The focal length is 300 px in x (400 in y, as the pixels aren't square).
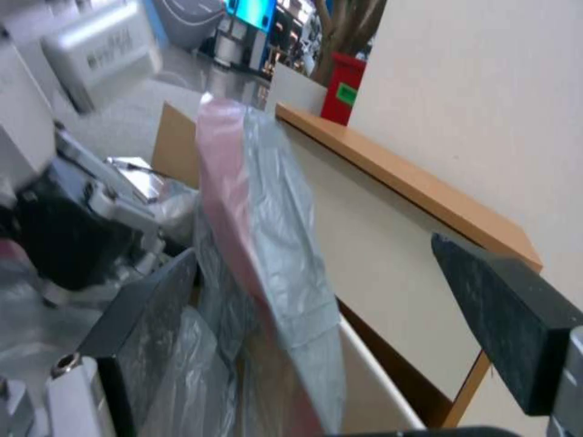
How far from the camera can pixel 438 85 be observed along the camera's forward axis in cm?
65.4

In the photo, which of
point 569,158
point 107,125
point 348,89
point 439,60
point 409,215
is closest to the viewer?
point 409,215

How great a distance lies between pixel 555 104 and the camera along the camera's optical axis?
0.55 metres

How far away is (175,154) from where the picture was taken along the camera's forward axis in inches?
43.50

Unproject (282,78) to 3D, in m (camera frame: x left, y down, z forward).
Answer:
(0.038, -0.403, 1.127)

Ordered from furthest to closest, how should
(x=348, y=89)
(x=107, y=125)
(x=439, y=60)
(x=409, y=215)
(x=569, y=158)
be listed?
(x=107, y=125)
(x=348, y=89)
(x=439, y=60)
(x=569, y=158)
(x=409, y=215)

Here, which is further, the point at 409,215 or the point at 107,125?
the point at 107,125

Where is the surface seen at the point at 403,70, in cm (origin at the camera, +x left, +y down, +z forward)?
(-26.2, -26.4, 69.3)

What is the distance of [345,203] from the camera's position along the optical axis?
0.45 m

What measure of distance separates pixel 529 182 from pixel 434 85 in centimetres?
24.0

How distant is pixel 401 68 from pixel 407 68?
14mm

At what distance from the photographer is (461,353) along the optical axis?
36.5 centimetres

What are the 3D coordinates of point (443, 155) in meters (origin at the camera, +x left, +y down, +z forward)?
(-0.338, -0.107, 0.656)

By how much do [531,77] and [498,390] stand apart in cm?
48.6

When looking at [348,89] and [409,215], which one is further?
[348,89]

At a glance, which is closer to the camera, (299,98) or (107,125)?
(299,98)

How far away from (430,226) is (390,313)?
0.11m

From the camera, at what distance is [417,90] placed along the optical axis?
2.227 feet

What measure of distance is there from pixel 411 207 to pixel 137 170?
3.207 ft

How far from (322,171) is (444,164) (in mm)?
352

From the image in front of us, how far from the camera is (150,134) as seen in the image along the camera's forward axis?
152.1 cm

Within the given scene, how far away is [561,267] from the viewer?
55.5 centimetres

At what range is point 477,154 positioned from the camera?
0.62 metres
